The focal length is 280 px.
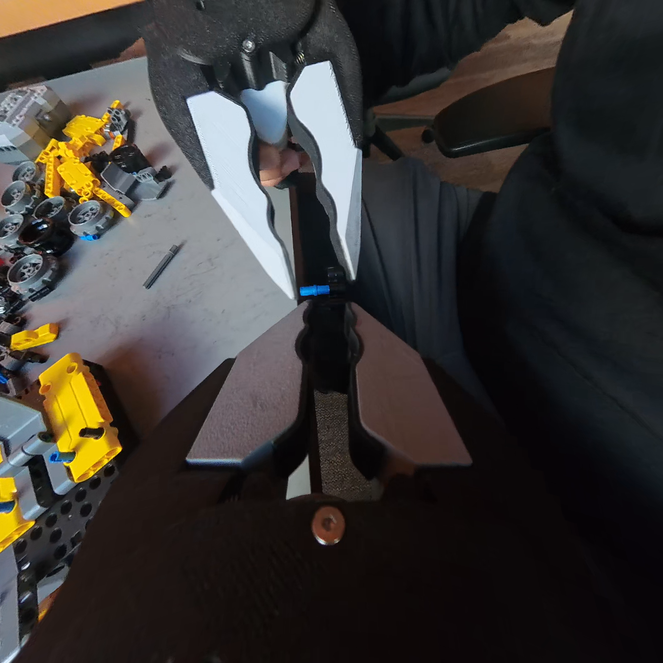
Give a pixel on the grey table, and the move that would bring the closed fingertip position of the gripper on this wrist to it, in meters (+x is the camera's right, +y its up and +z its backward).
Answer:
(179, 322), offset (-0.112, -0.008, -0.053)

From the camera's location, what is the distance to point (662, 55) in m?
0.099

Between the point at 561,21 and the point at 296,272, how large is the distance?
7.616 feet

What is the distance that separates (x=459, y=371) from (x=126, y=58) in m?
0.669

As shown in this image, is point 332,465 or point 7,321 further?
point 332,465

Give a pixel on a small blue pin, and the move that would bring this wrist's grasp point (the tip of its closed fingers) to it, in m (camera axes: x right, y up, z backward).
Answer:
[314,290], offset (-0.009, 0.007, 0.007)

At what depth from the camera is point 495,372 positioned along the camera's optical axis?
0.636 ft

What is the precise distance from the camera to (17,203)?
0.262 m

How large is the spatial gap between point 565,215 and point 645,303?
6.1 centimetres

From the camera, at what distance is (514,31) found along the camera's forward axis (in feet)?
4.822

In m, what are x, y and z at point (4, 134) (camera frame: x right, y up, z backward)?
(-0.350, 0.210, -0.298)

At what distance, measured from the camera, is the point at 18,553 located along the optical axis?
0.132 m

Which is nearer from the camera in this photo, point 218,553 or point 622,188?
point 218,553

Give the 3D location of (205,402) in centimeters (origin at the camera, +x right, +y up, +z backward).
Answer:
(-3.5, -2.0, -7.8)

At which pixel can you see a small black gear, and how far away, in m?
(335, 281), 0.146 m

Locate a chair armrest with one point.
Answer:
[484, 125]

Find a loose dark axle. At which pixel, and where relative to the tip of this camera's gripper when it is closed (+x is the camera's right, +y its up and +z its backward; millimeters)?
(161,267), offset (-137, 37, -73)

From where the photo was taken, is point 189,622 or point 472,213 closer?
point 189,622

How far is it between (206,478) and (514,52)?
2175mm

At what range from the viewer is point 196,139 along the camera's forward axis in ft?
0.419

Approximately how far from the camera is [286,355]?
0.096 m

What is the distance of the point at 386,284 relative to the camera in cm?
28.2
